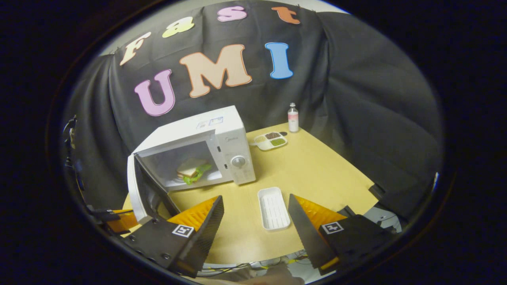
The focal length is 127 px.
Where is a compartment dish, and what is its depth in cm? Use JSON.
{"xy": [271, 140], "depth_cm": 66.8}
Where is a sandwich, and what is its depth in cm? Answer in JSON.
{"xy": [192, 169], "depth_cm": 44.0}
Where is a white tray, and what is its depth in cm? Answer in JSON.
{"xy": [273, 208], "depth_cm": 33.6}
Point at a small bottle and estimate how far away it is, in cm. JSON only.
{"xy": [293, 117], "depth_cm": 67.3}
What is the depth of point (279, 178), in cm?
45.4
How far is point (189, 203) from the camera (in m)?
0.397
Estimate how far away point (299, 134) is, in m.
0.694
